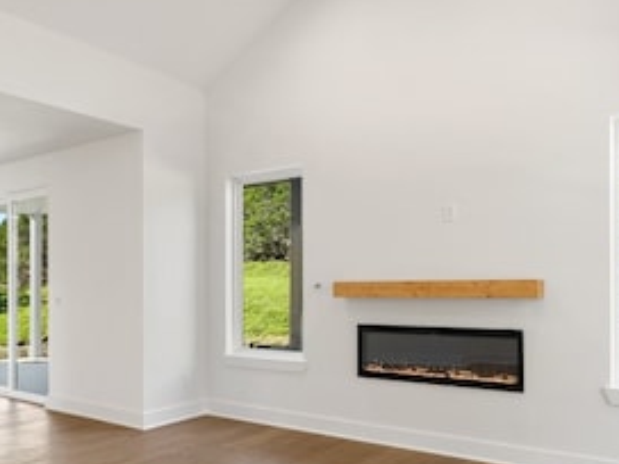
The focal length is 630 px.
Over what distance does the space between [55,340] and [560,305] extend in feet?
14.3

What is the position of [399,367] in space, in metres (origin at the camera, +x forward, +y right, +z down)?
(4.87, 0.64, 1.04)

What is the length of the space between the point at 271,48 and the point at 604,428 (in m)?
3.85

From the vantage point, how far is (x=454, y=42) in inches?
192

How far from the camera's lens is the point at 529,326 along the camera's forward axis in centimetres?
444

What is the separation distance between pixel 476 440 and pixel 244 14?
12.5 ft

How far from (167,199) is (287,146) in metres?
1.16

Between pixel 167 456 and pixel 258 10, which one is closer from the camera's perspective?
pixel 167 456

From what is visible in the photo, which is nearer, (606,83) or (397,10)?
(606,83)

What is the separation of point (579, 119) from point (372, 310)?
6.12 feet

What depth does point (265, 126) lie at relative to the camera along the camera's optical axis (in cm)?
568

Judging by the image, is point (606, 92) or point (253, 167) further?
point (253, 167)

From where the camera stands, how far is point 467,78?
4794 mm

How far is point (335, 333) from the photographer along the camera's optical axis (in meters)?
5.16

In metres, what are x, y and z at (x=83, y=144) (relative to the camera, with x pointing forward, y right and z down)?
(5.75, -2.16, -0.83)

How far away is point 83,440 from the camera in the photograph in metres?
4.62

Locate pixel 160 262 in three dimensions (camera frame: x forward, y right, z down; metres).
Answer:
(5.42, -1.34, 0.28)

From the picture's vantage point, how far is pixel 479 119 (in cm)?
472

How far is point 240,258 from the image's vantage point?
5883mm

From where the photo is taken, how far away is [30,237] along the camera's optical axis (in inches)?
259

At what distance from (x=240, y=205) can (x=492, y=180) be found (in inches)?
90.3
